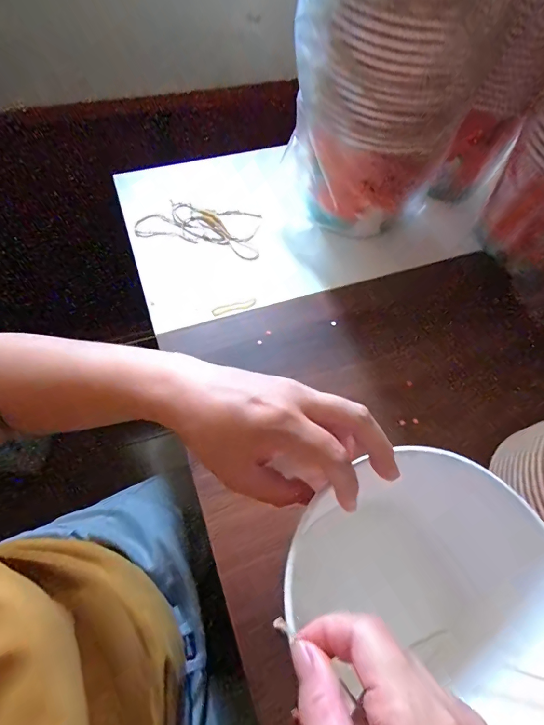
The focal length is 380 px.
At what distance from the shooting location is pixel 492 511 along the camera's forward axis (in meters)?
0.229

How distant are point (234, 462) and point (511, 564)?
0.172m

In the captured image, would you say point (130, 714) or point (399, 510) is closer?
point (399, 510)

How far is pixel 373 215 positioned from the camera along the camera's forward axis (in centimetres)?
49.4

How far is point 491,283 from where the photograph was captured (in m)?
0.429

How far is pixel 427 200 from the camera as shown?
1.710 feet

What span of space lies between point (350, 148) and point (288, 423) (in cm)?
36.1

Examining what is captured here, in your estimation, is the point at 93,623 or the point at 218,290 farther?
the point at 218,290

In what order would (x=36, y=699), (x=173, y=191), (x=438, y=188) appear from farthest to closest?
1. (x=173, y=191)
2. (x=438, y=188)
3. (x=36, y=699)

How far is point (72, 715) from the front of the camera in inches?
8.52

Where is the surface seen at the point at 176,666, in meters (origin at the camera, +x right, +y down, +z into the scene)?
(-0.099, 0.315, 0.395)

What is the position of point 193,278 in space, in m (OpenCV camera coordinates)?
(-0.094, -0.100, 0.457)

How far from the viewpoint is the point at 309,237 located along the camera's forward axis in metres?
0.502

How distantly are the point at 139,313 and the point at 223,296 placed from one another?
6.16 inches

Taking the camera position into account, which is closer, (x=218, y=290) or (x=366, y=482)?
(x=366, y=482)

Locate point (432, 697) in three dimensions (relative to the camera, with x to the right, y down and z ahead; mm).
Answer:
(56, 118, 134)

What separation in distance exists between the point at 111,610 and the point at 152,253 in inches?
15.40

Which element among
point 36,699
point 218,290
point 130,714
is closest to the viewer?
point 36,699

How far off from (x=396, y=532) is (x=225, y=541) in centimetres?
15.5

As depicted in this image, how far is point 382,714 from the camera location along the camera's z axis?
13.5 cm

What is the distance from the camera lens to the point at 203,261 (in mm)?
469

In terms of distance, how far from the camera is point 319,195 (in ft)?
1.559

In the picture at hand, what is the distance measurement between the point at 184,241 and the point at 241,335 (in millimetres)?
155
